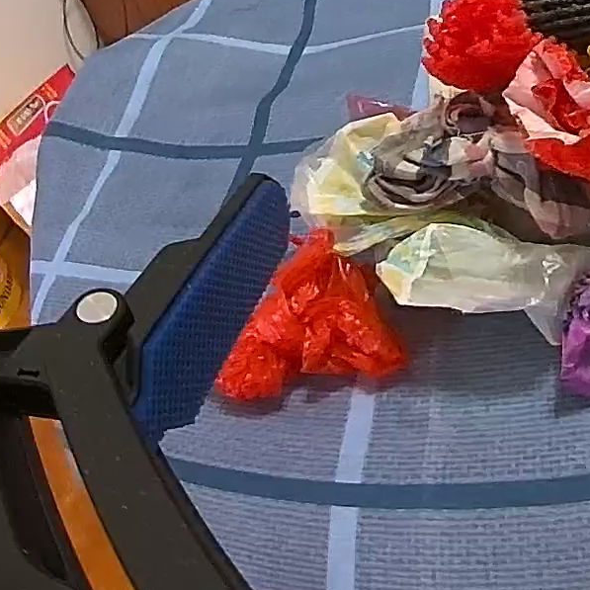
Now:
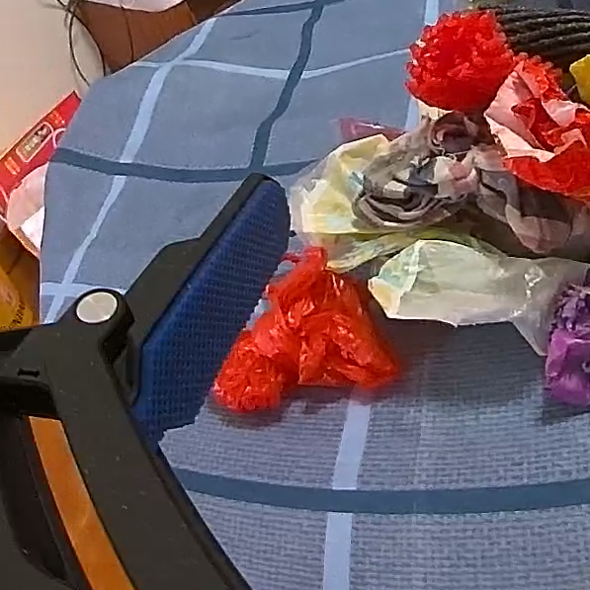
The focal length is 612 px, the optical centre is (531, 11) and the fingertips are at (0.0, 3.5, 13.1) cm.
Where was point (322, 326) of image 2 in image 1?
[327, 312]
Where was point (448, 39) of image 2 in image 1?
[467, 15]
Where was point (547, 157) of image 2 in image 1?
[572, 140]
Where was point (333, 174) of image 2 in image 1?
[340, 153]
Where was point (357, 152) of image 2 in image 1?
[365, 131]
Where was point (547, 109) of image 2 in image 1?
[569, 90]
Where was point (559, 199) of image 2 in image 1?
[580, 183]
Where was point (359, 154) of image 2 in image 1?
[367, 133]
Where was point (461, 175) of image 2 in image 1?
[476, 157]
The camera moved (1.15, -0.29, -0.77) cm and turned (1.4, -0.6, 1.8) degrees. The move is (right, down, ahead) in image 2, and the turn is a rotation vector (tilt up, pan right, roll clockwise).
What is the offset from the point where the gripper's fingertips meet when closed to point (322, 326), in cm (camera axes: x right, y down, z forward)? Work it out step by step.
In image 1: (327, 312)
Lens distortion: too large to triangulate
Depth ≈ 21.5 cm
Right of the camera ≈ -8.5 cm
Down from the camera ≈ 12.9 cm
Offset = (right, down, depth) - fingertips = (-8.5, 12.9, 21.5) - (0.0, 3.5, 13.1) = (-8.5, 9.4, 8.4) cm
Is that point where the fingertips would close? no
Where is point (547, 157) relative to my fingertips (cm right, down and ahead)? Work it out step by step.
In image 1: (572, 140)
Lens distortion: small
Without the rotation = (572, 140) rotated by (-1.4, 0.6, -1.8) degrees = (583, 154)
Parallax in x = 583 - 547 = 36 px
Pixels from centre = 583 - 531 = 52 px
Depth = (focal length · move right - pixels from centre · move ahead) / parallax = (612 · 1.15 - 52 · (-0.77)) / 36 = (703.8 - (-40.04)) / 36 = 743.84 / 36 = 20.7 cm
Right of the camera ≈ 0.6 cm
Down from the camera ≈ 5.1 cm
Offset = (right, down, depth) - fingertips = (0.6, 5.1, 20.7) - (0.0, 3.5, 13.1) = (0.6, 1.6, 7.6) cm
Is that point where the fingertips would close? no
